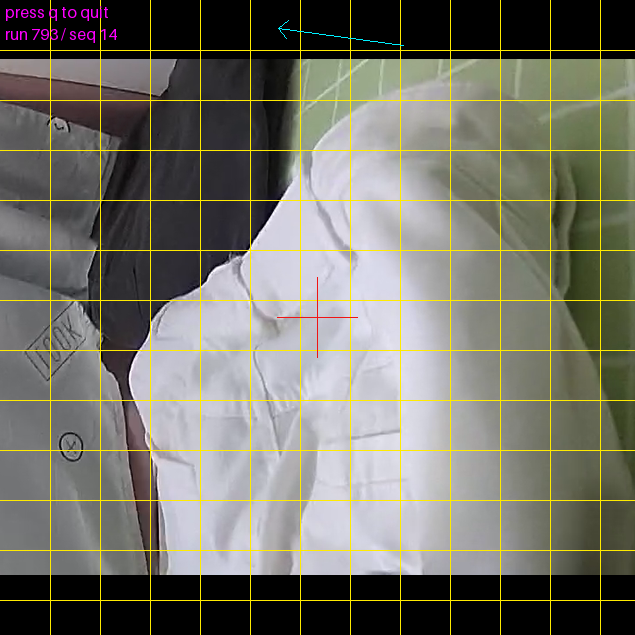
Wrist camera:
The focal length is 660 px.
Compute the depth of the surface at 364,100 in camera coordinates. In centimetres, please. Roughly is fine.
32cm
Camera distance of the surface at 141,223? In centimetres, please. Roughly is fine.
51cm
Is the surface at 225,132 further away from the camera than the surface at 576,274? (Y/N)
Y
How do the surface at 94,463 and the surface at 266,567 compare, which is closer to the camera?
the surface at 266,567
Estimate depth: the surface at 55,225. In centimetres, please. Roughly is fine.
60cm
